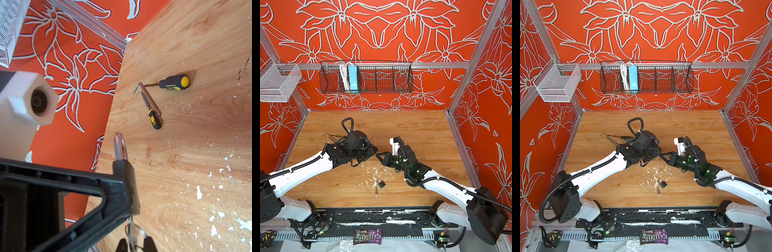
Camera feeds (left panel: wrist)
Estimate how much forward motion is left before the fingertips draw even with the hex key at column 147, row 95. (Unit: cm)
42.7 cm
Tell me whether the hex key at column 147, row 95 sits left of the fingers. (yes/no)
No
